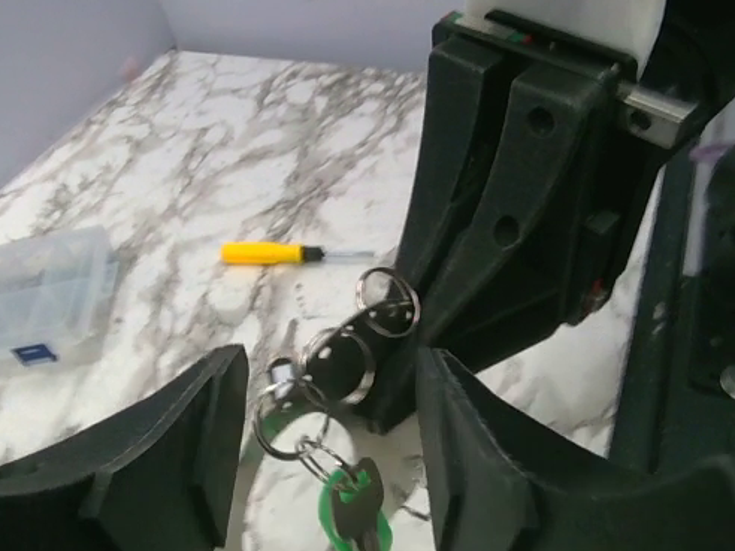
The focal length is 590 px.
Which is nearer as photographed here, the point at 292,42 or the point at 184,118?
the point at 184,118

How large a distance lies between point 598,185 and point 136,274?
0.48 meters

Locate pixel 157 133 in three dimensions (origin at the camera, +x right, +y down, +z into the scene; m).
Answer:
(-0.264, -0.178, 0.733)

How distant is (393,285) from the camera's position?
19.2cm

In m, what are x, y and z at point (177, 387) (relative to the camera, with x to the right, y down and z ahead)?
(-0.037, 0.022, 0.111)

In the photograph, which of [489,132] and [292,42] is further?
[292,42]

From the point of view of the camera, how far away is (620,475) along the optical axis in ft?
0.24

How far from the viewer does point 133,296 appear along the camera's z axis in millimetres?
544

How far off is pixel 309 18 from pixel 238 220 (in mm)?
353

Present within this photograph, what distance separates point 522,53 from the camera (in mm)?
160

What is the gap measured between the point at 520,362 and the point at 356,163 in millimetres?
298

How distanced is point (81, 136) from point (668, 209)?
0.69 meters

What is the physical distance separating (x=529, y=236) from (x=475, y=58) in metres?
0.06

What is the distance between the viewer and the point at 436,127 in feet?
0.58

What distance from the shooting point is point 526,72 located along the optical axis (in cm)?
15.6

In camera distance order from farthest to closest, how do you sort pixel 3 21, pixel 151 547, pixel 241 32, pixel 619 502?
1. pixel 241 32
2. pixel 3 21
3. pixel 151 547
4. pixel 619 502

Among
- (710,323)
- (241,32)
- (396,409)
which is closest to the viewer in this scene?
(396,409)

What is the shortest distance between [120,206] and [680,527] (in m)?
0.68

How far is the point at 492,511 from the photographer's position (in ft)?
0.23

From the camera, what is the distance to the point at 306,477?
403 millimetres

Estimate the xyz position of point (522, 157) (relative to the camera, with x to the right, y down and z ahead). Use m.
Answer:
(0.042, -0.032, 0.161)

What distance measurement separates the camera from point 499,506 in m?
0.07

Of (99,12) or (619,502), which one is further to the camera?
(99,12)
